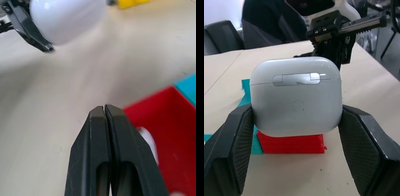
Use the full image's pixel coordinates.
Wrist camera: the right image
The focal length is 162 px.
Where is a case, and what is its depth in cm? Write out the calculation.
Location: (297, 95)
Opposite edges: (251, 99), (341, 93)
Apparent size = sqrt((341 - 251)^2 + (99 - 93)^2) = 90 px
Physical size: about 5.1 cm
Distance from the camera = focal length * physical size / apparent size = 162 * 5.1 / 90 = 9.2 cm
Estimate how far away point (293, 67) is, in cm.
8.6
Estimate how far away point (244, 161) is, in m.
0.076
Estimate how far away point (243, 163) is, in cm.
7.3
